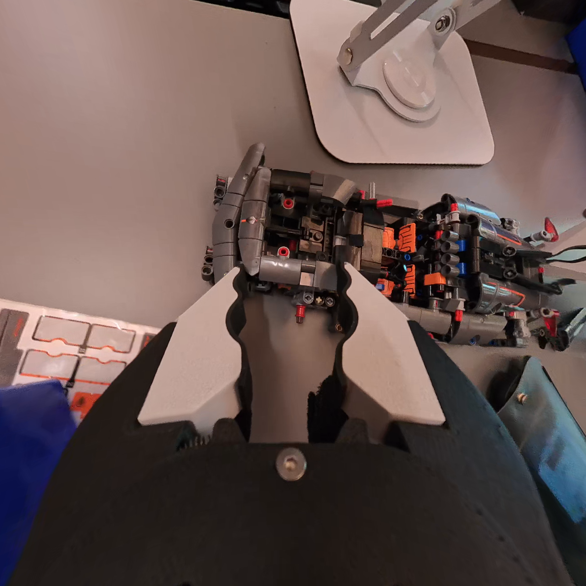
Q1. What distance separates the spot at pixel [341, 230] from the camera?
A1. 6.2 in

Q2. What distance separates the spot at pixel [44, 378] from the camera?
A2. 5.3 in

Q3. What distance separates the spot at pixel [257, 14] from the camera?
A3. 8.3 in

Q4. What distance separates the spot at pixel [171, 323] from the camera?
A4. 3.6 in

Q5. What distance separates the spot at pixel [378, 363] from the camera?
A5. 3.0 in

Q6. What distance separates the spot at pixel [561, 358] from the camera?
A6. 10.8 in

